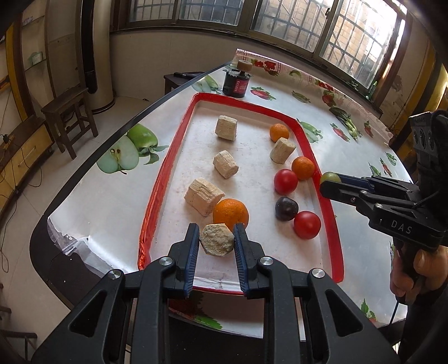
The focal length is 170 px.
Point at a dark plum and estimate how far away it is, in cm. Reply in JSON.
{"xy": [286, 207], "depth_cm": 17.9}
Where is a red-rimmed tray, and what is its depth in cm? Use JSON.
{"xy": [165, 179], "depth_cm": 17.2}
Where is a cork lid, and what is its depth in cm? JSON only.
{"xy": [244, 65], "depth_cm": 31.5}
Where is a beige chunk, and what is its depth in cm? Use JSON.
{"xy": [216, 243], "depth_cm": 11.0}
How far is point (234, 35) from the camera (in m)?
0.97
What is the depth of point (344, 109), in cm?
54.1
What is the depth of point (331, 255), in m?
0.16
